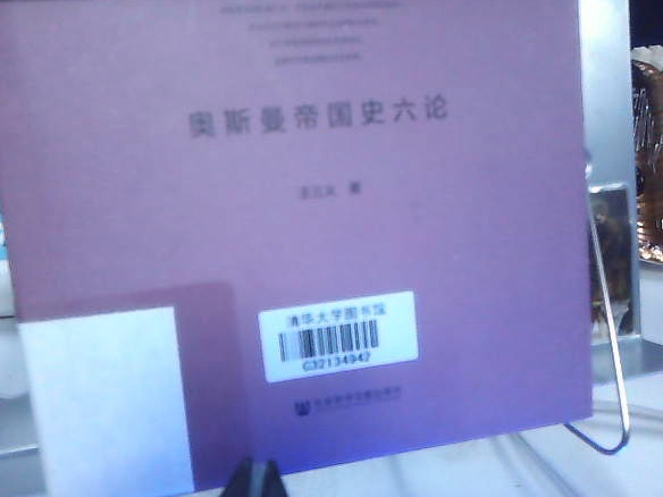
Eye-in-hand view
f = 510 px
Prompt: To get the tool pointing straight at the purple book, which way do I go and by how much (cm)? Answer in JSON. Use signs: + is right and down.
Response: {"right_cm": 0.1, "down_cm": -3.0}

